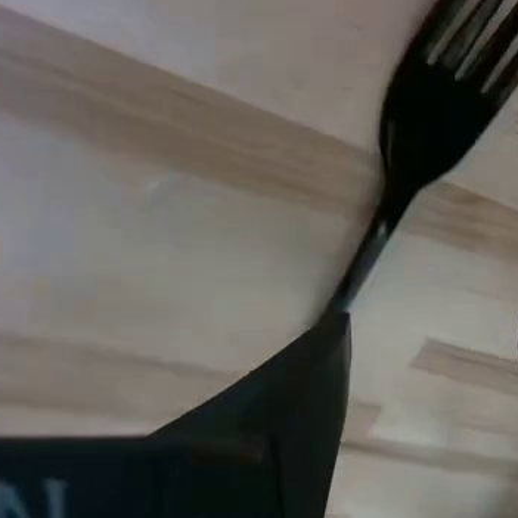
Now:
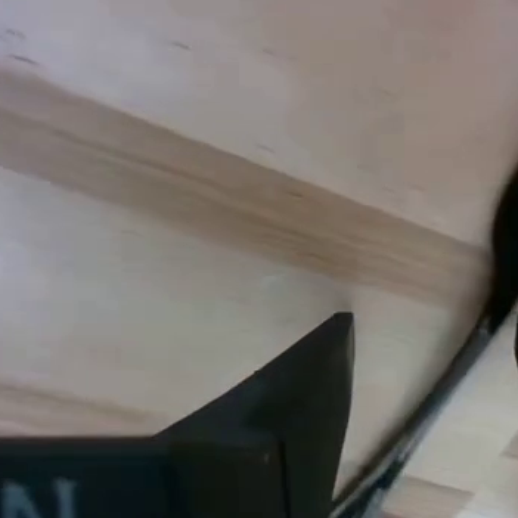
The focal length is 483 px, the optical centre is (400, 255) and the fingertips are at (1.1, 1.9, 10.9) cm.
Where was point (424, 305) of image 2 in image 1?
[317, 211]
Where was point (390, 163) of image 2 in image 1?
[272, 58]
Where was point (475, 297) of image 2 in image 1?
[367, 200]
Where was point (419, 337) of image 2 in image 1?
[313, 243]
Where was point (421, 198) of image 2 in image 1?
[308, 98]
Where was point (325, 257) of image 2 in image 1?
[212, 162]
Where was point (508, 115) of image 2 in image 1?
[389, 4]
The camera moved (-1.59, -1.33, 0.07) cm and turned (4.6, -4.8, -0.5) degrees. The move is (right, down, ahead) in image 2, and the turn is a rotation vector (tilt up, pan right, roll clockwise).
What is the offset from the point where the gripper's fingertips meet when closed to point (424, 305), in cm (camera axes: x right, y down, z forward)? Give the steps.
Same point in image 1: (317, 211)
Lens distortion: small
With the camera's turn undone = (317, 211) rotated by (-4.6, 4.8, 0.5) degrees = (359, 250)
Parallax in x = 359 − 424 = -65 px
Pixels from centre = 359 − 400 = -41 px
Depth = (focal length × move right − pixels from centre × move ahead) ÷ parallax = (483 × (-1.59) − (-41) × 0.07) ÷ (-65) = (-767.97 − (-2.87)) ÷ (-65) = -765.1 ÷ (-65) = 11.8 cm
Right of the camera = (x − centre x) × depth ÷ focal length = (424 − 400) × 11.8 ÷ 483 = 0.6 cm
Down from the camera = (y − centre y) × depth ÷ focal length = (305 − 255) × 11.8 ÷ 483 = 1.2 cm
From the fingertips = (right, down, depth) − fingertips = (0.6, 1.2, 11.8) − (1.1, 1.9, 10.9) = (-0.5, -0.7, 0.9) cm
Between the fingers? maybe
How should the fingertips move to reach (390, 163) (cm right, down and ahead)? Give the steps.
Same point in image 1: (272, 58)
Lens distortion: small
With the camera's turn undone = (272, 58) rotated by (-4.6, 4.8, 0.5) degrees = (319, 104)
Parallax in x = 319 − 390 = -71 px
Pixels from centre = 319 − 400 = -81 px
Depth = (focal length × move right − pixels from centre × move ahead) ÷ parallax = (483 × (-1.59) − (-81) × 0.07) ÷ (-71) = (-767.97 − (-5.67)) ÷ (-71) = -762.3 ÷ (-71) = 10.7 cm
Right of the camera = (x − centre x) × depth ÷ focal length = (390 − 400) × 10.7 ÷ 483 = -0.2 cm
Down from the camera = (y − centre y) × depth ÷ focal length = (163 − 255) × 10.7 ÷ 483 = -2.0 cm
From the fingertips = (right, down, depth) − fingertips = (-0.2, -2.0, 10.7) − (1.1, 1.9, 10.9) = (-1.3, -3.9, -0.2) cm
Between the fingers? no
